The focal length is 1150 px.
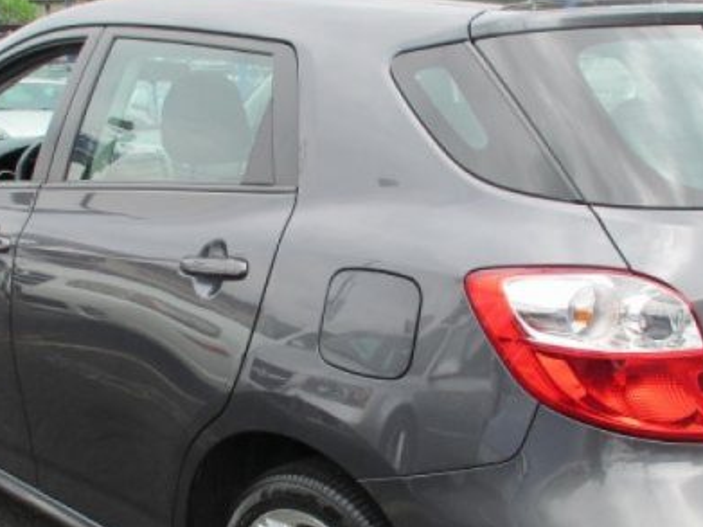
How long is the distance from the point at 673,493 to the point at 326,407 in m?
0.67

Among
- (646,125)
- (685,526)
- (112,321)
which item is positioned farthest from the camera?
(112,321)

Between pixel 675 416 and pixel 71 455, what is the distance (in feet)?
5.51

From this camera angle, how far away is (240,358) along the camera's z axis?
8.00 ft

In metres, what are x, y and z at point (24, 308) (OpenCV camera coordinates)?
(-0.88, 0.12, 3.08)

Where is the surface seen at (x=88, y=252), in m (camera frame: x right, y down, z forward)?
(-0.66, -0.03, 2.90)

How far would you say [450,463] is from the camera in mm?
2064

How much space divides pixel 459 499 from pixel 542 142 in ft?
2.27

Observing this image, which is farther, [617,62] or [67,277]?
[67,277]

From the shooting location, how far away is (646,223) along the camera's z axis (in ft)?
6.89

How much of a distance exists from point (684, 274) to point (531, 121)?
432 mm

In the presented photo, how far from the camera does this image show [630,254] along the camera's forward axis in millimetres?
2047

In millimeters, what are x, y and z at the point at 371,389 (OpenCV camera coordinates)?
(37, 239, 2181)

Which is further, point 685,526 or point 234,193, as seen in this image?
point 234,193

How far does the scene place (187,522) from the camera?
8.83 ft

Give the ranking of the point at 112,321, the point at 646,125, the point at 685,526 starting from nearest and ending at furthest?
the point at 685,526 → the point at 646,125 → the point at 112,321

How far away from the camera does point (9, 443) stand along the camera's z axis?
3.31 meters

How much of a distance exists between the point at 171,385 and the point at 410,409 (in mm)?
717

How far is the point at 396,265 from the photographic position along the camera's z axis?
222cm

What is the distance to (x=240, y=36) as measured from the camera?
110 inches

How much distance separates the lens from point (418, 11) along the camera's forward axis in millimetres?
2575

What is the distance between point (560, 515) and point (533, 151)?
687 mm

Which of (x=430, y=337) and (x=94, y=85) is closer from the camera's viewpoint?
(x=430, y=337)
